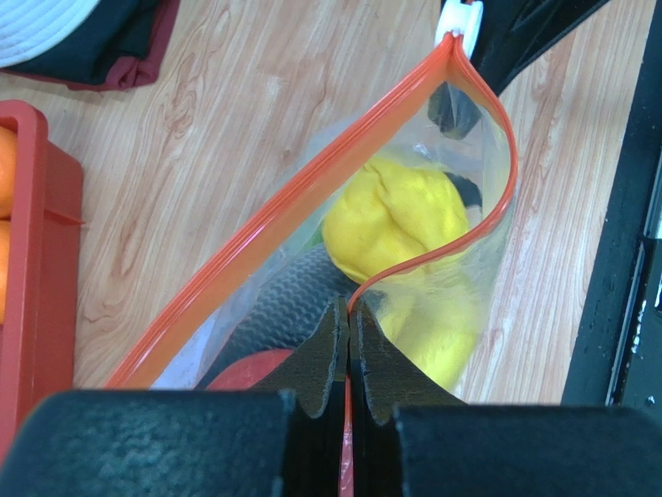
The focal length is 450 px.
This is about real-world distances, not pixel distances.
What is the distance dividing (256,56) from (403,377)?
1.261 feet

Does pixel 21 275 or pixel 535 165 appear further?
pixel 535 165

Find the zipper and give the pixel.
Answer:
[319,176]

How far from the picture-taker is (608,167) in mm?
348

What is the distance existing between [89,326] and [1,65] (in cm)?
23.5

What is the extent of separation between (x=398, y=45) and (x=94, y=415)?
412 mm

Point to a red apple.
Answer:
(252,371)

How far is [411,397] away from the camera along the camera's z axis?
73 mm

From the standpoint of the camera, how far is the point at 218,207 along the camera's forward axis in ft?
1.243

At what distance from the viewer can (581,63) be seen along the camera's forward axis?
1.206 ft

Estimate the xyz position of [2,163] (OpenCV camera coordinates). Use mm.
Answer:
(-226, -59, 317)

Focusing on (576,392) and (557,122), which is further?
(557,122)

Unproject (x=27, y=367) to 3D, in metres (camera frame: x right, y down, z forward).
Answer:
(-0.197, 0.077, 0.297)

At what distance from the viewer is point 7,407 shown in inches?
11.19

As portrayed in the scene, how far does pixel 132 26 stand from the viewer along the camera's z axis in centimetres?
39.0

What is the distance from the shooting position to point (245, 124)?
15.39 inches

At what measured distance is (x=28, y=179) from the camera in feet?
1.032

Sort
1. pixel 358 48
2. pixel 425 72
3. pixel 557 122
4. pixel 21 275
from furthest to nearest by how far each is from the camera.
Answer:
pixel 358 48
pixel 557 122
pixel 21 275
pixel 425 72

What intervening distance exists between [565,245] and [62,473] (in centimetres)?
37.0
